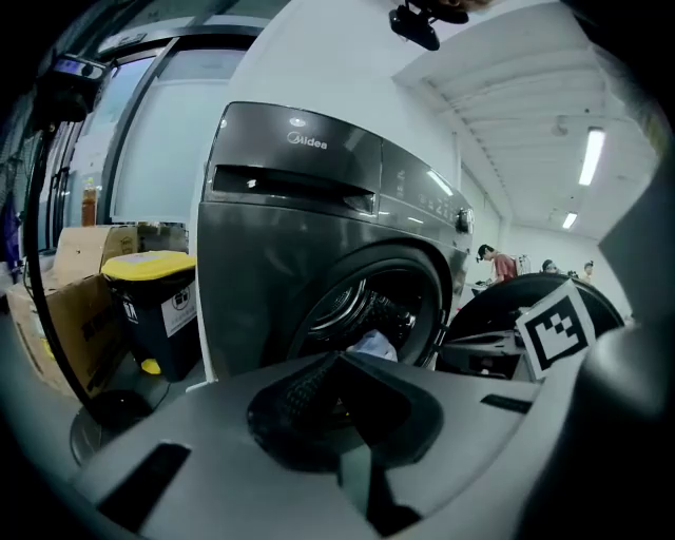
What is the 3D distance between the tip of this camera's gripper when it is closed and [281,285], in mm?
102

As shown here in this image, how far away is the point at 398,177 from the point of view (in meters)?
0.200

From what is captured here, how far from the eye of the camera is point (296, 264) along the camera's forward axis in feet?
0.570

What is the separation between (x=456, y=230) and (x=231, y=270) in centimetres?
41.1

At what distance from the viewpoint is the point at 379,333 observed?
1.446ft

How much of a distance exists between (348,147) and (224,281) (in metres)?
0.213

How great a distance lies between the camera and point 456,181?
149.1 centimetres

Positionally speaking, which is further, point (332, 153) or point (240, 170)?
point (332, 153)

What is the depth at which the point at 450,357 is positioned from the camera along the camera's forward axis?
0.171 metres

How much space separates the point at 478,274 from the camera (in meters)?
2.687

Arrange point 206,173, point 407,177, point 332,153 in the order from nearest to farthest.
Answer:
point 206,173 < point 332,153 < point 407,177

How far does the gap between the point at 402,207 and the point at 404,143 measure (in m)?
1.382

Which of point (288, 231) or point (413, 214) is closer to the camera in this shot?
point (288, 231)

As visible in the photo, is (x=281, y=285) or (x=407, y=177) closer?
(x=281, y=285)

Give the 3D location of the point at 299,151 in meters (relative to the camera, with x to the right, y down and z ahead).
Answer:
(-0.041, -0.132, 0.148)

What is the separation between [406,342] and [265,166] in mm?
540

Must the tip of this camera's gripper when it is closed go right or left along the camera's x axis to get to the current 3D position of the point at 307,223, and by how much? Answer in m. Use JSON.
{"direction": "left", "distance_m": 0.039}

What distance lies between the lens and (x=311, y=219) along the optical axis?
0.168 m

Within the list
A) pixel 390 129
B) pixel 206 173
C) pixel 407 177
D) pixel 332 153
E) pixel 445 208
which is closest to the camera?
pixel 206 173

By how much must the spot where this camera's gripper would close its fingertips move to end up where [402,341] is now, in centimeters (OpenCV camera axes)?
(20.8, 17.4, 36.1)

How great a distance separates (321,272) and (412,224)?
159mm

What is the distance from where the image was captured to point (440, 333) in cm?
38.2

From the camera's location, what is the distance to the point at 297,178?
0.161 m

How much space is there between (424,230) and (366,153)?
0.150m

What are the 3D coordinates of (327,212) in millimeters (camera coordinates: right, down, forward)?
(-10, -66, 172)

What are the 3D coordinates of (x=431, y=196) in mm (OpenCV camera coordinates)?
(166, -130, 237)

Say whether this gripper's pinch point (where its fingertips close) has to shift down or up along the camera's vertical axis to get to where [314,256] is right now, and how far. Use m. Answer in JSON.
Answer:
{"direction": "up", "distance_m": 0.070}
